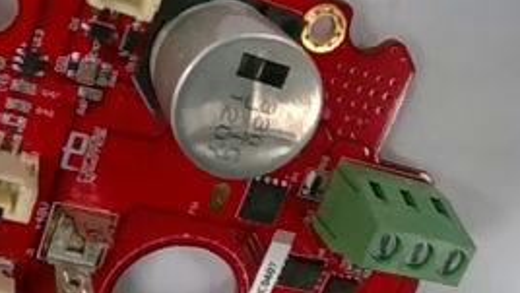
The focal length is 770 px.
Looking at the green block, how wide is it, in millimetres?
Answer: 20
